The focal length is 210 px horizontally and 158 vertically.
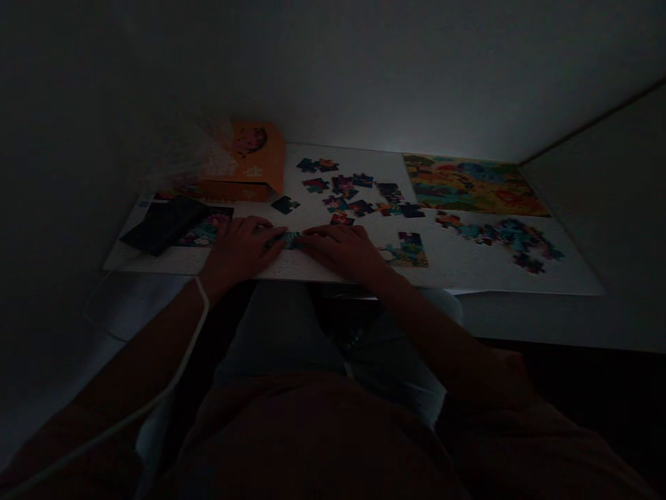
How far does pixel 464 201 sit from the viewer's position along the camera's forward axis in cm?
55.6

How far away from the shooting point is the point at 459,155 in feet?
2.100

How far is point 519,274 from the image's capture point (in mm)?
495

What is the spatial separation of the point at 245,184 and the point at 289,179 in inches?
5.07

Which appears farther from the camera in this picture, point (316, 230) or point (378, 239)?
point (378, 239)

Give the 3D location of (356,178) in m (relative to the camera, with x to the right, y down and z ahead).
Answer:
(0.048, -0.210, 0.502)

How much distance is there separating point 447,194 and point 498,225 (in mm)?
129

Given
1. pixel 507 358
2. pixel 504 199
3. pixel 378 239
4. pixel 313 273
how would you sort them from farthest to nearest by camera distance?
1. pixel 507 358
2. pixel 504 199
3. pixel 378 239
4. pixel 313 273

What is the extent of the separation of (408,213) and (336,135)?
320 millimetres

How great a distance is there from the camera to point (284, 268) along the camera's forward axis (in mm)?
354

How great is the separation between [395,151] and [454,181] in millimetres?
172

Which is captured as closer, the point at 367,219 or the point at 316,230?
the point at 316,230

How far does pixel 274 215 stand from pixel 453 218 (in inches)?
14.80

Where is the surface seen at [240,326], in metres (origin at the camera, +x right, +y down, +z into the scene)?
(-0.218, 0.242, 0.477)

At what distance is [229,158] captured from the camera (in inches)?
13.30

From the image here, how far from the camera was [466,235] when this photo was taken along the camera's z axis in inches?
19.94

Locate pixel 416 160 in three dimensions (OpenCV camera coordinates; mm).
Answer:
(199, -295, 594)

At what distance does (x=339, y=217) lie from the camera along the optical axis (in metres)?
0.436

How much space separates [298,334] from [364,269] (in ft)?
0.847

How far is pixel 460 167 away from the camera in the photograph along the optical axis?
0.615 meters

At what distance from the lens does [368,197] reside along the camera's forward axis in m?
0.484

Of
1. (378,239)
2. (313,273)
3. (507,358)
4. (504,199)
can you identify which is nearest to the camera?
(313,273)

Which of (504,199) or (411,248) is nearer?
(411,248)
